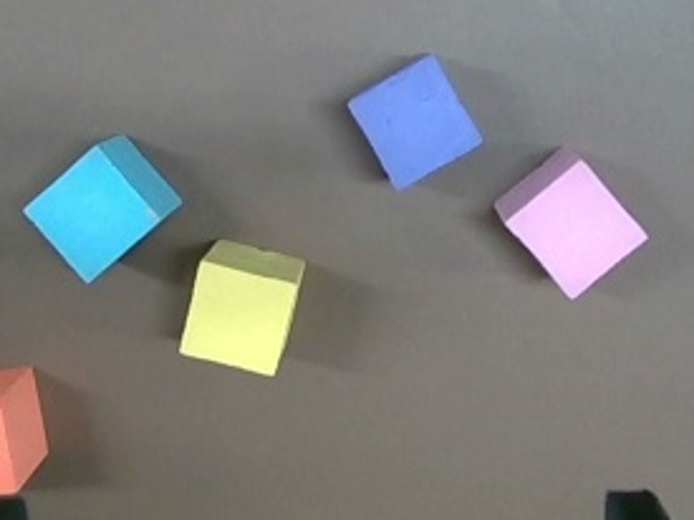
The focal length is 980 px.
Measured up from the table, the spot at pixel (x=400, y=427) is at 0.0 cm.
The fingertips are 46.8 cm off the table.
